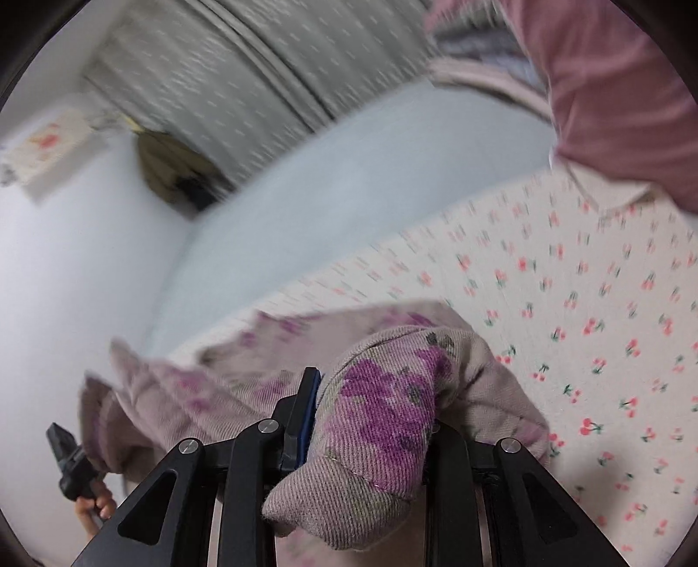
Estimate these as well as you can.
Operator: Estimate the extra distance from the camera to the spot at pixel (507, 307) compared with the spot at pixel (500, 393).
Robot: 3.3 in
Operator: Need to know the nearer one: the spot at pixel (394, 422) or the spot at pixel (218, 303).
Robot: the spot at pixel (394, 422)
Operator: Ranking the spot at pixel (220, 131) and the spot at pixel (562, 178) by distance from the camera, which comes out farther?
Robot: the spot at pixel (220, 131)
